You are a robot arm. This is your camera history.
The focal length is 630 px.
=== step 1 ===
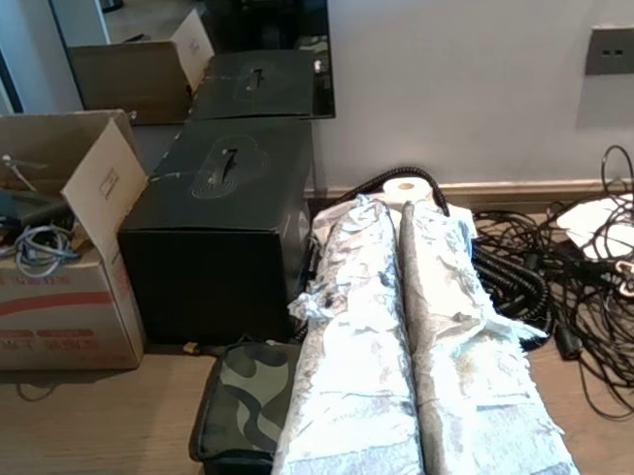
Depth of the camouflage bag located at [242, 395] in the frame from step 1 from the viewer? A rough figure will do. 77 cm.
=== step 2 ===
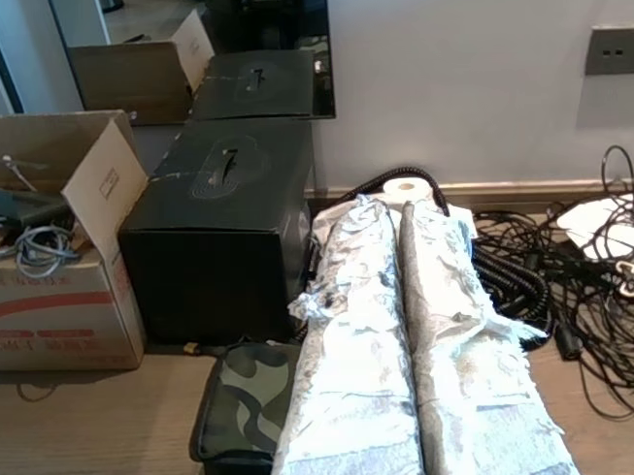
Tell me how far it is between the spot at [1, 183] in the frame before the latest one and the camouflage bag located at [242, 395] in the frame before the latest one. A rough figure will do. Roughly 64 cm.
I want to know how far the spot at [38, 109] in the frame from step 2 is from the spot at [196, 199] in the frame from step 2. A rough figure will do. The distance is about 50 cm.
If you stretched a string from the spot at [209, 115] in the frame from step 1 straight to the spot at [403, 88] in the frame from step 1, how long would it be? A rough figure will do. Approximately 39 cm.
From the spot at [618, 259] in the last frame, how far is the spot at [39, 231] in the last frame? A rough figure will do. About 96 cm, straight-line.
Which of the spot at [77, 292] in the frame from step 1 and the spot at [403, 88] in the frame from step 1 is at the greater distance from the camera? The spot at [403, 88] in the frame from step 1, it's more distant.
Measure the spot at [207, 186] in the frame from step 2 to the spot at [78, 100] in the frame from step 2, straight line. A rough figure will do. About 41 cm.
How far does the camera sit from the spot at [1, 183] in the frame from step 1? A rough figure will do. It's roughly 112 cm from the lens.
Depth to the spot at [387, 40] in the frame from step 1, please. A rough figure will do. I'd say 116 cm.
